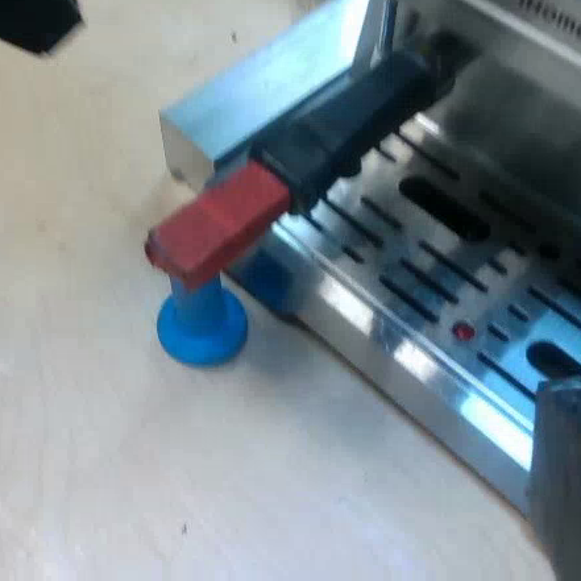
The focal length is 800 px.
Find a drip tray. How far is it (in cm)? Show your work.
Position in the image: (455, 287)
Opposite edges: (393, 398), (548, 206)
Apparent size = √((548 - 393)² + (398 - 206)²) = 247 px
Physical size ≈ 13.2 cm
Distance from the camera = focal length × physical size / apparent size = 800 × 13.2 / 247 = 42.8 cm
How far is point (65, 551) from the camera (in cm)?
39.6
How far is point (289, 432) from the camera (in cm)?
42.5
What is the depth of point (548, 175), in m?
0.419
